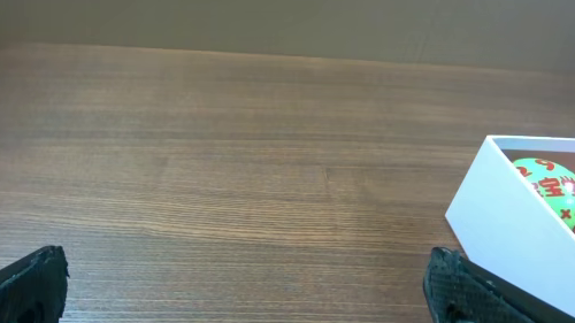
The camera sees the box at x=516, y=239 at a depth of 10in.
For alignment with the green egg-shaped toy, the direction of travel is right.
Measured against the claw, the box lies right.
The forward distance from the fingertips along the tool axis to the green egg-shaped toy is 6in.
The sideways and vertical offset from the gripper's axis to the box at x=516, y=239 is 7in to the right and 4in down.
